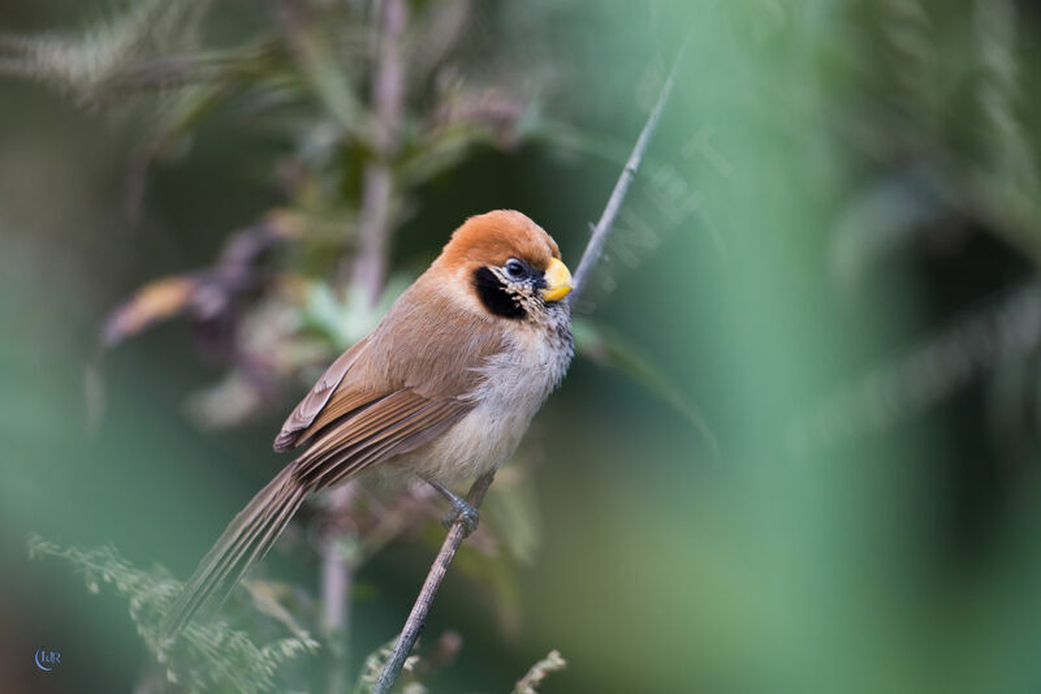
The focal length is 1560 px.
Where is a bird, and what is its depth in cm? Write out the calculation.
Pixel: (418, 393)
Endpoints: (160, 632), (562, 261)
Apparent size = √((562 - 160)² + (632 - 261)²) = 547 px
True size ≈ 16.5 cm
Depth = focal length · true size / apparent size = 1560 · 16.5 / 547 = 47.1 cm
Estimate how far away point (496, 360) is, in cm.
47.6
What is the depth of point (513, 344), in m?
0.477
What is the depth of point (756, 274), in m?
0.369
